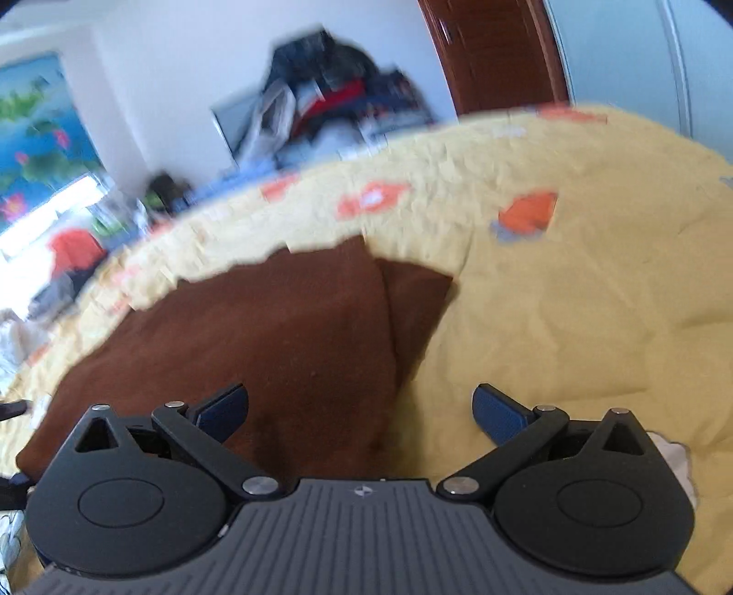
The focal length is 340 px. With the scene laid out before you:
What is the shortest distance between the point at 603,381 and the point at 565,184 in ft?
0.74

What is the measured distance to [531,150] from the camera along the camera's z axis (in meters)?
0.37

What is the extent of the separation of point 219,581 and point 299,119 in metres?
2.10

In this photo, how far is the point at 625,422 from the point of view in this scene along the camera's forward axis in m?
0.07

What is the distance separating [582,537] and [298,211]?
48.5 cm

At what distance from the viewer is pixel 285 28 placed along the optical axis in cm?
177.1

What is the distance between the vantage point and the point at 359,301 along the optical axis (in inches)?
8.69

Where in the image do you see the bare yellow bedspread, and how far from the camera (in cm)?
[572, 298], 16.8 cm

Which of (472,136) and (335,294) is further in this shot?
(472,136)

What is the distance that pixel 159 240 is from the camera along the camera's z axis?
723mm

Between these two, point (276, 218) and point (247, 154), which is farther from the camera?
point (247, 154)

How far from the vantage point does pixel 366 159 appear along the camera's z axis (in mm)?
576

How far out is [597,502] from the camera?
45mm

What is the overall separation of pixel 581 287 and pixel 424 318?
0.10 metres

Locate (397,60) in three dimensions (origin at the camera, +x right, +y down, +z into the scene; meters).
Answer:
(0.240, -1.687, 1.874)

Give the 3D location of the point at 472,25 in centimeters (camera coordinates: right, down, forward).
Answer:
(74.0, -190.4, 162.7)

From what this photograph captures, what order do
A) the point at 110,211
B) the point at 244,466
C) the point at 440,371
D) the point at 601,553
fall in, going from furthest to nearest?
1. the point at 110,211
2. the point at 440,371
3. the point at 244,466
4. the point at 601,553

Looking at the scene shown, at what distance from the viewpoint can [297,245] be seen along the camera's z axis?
365mm
